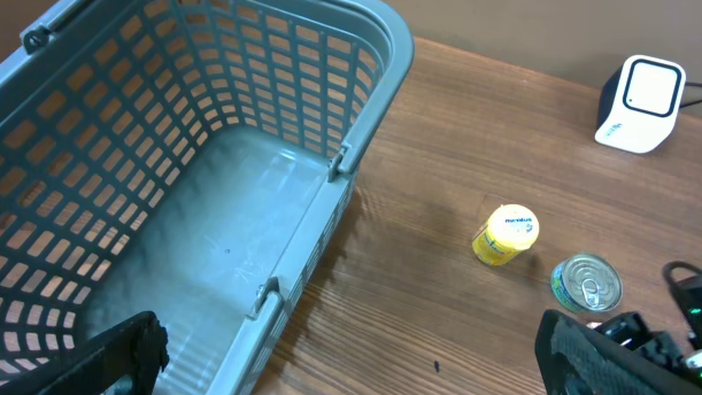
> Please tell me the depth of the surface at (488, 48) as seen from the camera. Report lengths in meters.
About 0.689 m from the camera.
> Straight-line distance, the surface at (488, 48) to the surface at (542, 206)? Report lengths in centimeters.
About 32.1 cm.
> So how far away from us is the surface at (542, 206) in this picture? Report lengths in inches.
The depth is 21.7 in.
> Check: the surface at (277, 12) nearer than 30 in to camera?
yes
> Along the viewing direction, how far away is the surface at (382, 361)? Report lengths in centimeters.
Estimated at 45.7 cm.
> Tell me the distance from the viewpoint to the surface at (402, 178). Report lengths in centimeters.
57.1 cm, roughly.
